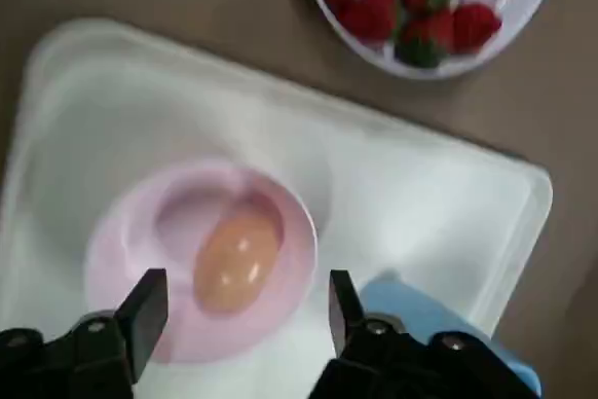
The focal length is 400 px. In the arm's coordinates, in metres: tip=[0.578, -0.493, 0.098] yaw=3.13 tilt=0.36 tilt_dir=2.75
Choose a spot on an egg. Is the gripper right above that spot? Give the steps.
Egg: pixel (235, 261)
Spot straight below the gripper: (216, 219)
Error right in the image ~ 0.006 m
Error up in the image ~ -0.017 m
Image right, in the arm's axes = (cos(yaw), sin(yaw)) = (cos(3.13), sin(3.13)) = (-1.000, 0.012)
Image up, in the arm's axes = (-sin(yaw), cos(yaw)) = (-0.012, -1.000)
Move = error right * image right + error up * image up = 0.006 * (-1.000, 0.012) + (-0.017) * (-0.012, -1.000) = (-0.006, 0.017) m
New position = tip + move = (0.578, -0.493) + (-0.006, 0.017) = (0.572, -0.476) m
Length of the move = sqrt((-0.006)**2 + 0.017**2) = 0.018 m
Lined up (within 0.02 m)? 0.018 < 0.02, so yes
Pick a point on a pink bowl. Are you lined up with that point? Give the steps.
Pink bowl: pixel (124, 224)
Spot straight below the gripper: (216, 219)
Error right in the image ~ -0.047 m
Error up in the image ~ 0.005 m
Image right, in the arm's axes = (cos(yaw), sin(yaw)) = (cos(3.13), sin(3.13)) = (-1.000, 0.012)
Image up, in the arm's axes = (-sin(yaw), cos(yaw)) = (-0.012, -1.000)
Move = error right * image right + error up * image up = -0.047 * (-1.000, 0.012) + 0.005 * (-0.012, -1.000) = (0.047, -0.006) m
New position = tip + move = (0.578, -0.493) + (0.047, -0.006) = (0.625, -0.499) m
Length of the move = sqrt(0.047**2 + (-0.006)**2) = 0.047 m
Lined up (within 0.02 m)? 0.047 >= 0.02, so no
